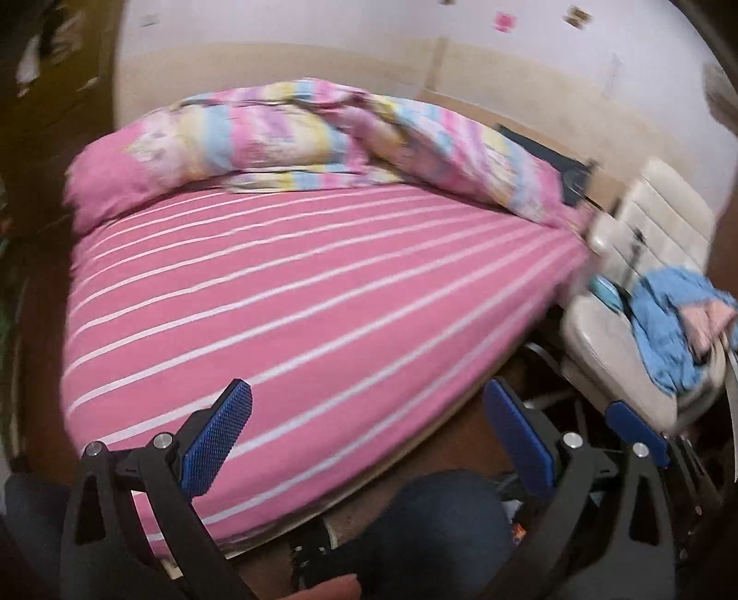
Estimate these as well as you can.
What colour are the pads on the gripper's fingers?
Dark blue
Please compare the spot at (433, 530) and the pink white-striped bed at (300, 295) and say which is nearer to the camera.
The spot at (433, 530) is nearer the lens.
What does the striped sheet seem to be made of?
Woven fabric, perhaps cotton
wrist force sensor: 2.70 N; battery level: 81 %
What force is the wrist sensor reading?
2.70 N
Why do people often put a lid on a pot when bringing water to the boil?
A lid traps heat and steam, so the water boils sooner and uses less energy.
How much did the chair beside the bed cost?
I can't tell the chair's price from a photo.
